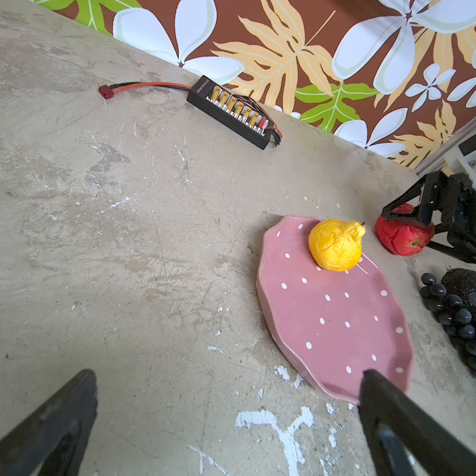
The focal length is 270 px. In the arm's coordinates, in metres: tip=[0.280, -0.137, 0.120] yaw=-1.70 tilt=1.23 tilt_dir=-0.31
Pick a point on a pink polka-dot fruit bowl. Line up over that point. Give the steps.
Pink polka-dot fruit bowl: pixel (334, 316)
Where the gripper would land: (151, 428)
Gap right in the image ≈ 0.172 m
Gap up in the image ≈ 0.098 m
Image right, in the arm's axes = (cos(yaw), sin(yaw)) = (cos(-1.70), sin(-1.70)) = (-0.129, -0.992)
Image up, in the arm's axes = (-sin(yaw), cos(yaw)) = (0.992, -0.129)
Move = gap right × image right + gap up × image up = 0.172 × (-0.129, -0.992) + 0.098 × (0.992, -0.129) = (0.075, -0.183) m
New position = tip + move = (0.280, -0.137) + (0.075, -0.183) = (0.355, -0.320) m
Distance to move = √(0.075² + (-0.183)²) = 0.198 m
Lined up already (within 0.02 m)? 0.198 ≥ 0.02, so no
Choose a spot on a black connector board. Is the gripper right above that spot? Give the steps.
Black connector board: pixel (210, 96)
Where the gripper would land: (151, 428)
Gap right in the image ≈ 0.011 m
Gap up in the image ≈ 0.395 m
Image right, in the arm's axes = (cos(yaw), sin(yaw)) = (cos(-1.70), sin(-1.70)) = (-0.129, -0.992)
Image up, in the arm's axes = (-sin(yaw), cos(yaw)) = (0.992, -0.129)
Move = gap right × image right + gap up × image up = 0.011 × (-0.129, -0.992) + 0.395 × (0.992, -0.129) = (0.390, -0.062) m
New position = tip + move = (0.280, -0.137) + (0.390, -0.062) = (0.670, -0.199) m
Distance to move = √(0.390² + (-0.062)²) = 0.395 m
Lined up (within 0.02 m)? 0.395 ≥ 0.02, so no
